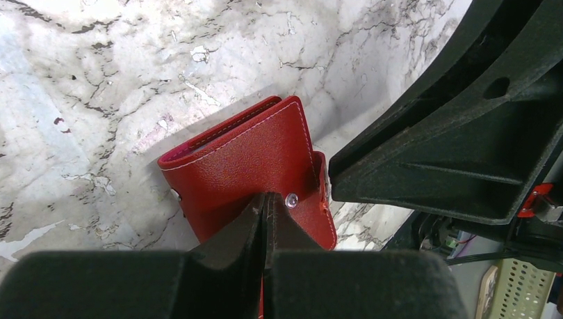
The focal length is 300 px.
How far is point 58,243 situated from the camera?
0.11 m

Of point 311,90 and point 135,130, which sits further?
point 311,90

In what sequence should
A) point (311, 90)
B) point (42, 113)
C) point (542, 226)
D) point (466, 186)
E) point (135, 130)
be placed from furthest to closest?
point (542, 226)
point (311, 90)
point (466, 186)
point (135, 130)
point (42, 113)

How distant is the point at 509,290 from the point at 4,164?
33.13 inches

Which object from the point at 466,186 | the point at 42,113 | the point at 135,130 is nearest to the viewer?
the point at 42,113

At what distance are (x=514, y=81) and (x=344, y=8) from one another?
0.392 ft

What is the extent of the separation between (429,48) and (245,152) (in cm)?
23.4

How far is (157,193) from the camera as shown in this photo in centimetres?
13.2

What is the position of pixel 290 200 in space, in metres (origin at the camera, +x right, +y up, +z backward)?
(0.005, -0.022, -0.163)

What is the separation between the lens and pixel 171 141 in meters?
0.13

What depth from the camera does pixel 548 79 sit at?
105 mm

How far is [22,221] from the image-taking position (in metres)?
0.10

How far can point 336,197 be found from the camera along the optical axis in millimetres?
149

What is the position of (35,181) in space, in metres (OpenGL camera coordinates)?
(-0.085, -0.008, -0.102)

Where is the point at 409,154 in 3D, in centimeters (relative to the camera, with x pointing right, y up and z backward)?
(5.7, 0.2, -13.4)

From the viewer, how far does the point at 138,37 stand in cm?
11.6

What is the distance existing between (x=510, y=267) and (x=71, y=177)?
794 millimetres

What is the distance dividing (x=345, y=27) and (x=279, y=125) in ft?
0.31

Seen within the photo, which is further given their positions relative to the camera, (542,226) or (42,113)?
(542,226)

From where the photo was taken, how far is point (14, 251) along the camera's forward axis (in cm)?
10.2

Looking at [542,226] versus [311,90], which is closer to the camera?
[311,90]

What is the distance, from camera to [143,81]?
12.0 centimetres

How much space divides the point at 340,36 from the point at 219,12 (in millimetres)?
88
